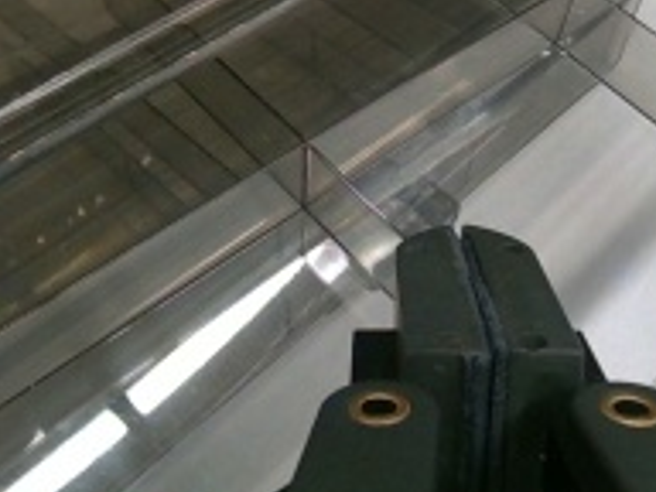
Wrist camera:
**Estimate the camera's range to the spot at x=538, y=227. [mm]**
223 millimeters.

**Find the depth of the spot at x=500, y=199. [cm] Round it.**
23 centimeters.

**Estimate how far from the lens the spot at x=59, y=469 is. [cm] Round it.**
18 centimeters.

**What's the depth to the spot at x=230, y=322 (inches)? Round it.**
8 inches.

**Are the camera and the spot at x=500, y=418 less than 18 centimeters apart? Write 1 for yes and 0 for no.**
1

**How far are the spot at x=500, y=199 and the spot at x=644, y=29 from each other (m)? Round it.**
0.11 meters.

